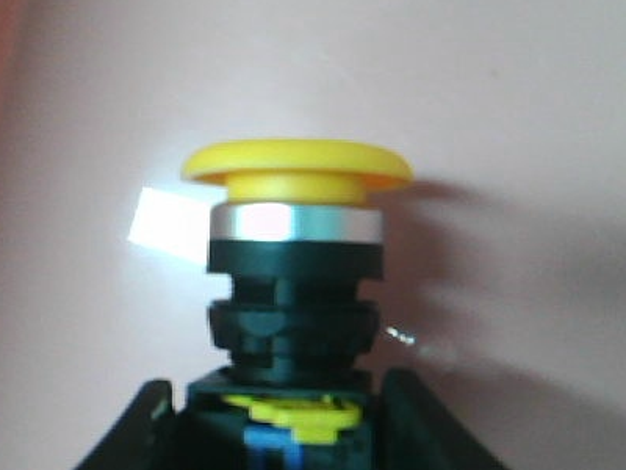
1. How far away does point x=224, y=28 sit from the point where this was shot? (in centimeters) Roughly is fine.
It's about 16 centimeters away.
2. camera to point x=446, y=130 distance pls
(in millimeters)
That's 158 millimeters.
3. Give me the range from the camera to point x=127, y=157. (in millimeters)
166 millimeters or so.
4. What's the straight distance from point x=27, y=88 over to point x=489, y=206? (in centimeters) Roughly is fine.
Around 10 centimeters, point to point.
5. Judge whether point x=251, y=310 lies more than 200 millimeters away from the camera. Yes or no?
no
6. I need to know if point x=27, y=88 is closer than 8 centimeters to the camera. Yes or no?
no
